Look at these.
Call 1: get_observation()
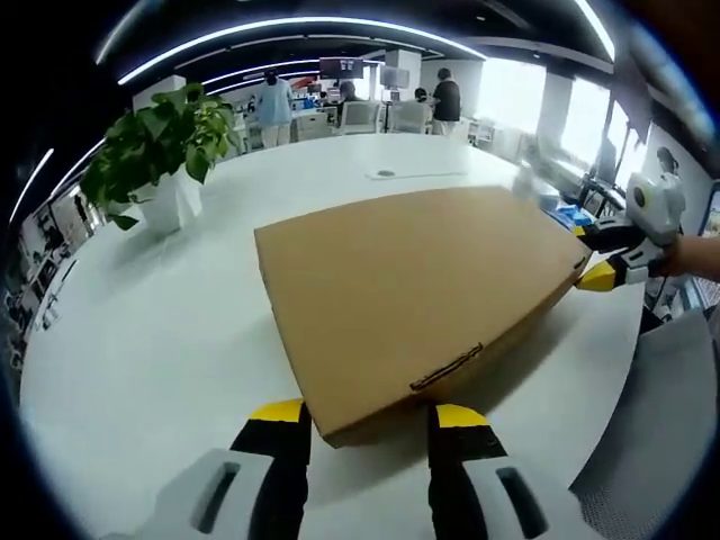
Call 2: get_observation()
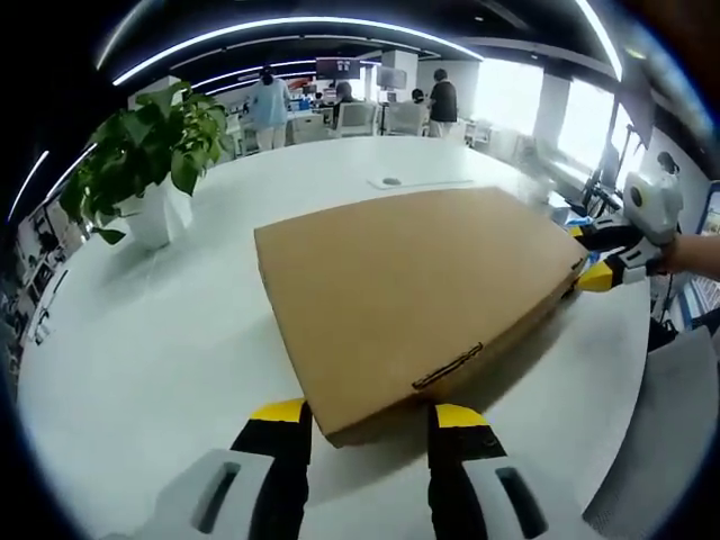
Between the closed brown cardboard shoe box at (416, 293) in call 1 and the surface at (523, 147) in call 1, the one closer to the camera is the closed brown cardboard shoe box at (416, 293) in call 1.
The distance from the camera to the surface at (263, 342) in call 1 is 20.4 cm.
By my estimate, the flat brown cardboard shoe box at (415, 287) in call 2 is 12.2 cm from the camera.
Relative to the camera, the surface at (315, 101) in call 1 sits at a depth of 348.2 cm.
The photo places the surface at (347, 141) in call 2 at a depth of 79.1 cm.
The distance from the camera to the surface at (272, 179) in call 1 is 49.1 cm.
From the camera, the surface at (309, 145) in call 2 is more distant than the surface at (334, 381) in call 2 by 65.5 cm.
